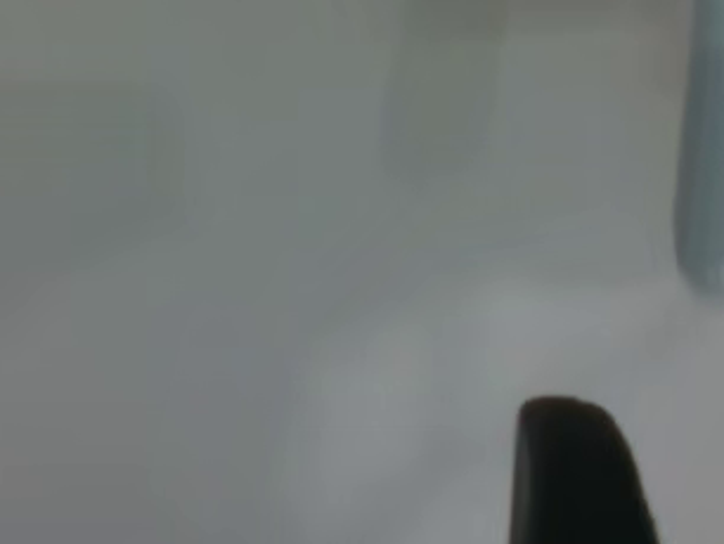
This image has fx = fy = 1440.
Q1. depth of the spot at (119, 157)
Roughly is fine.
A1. 23 centimeters

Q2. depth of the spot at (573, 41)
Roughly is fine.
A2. 23 centimeters

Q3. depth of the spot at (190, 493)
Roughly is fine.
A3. 25 centimeters

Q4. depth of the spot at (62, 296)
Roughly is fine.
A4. 23 centimeters

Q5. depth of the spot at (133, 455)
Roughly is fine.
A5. 25 centimeters

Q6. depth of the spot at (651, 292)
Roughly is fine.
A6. 25 centimeters

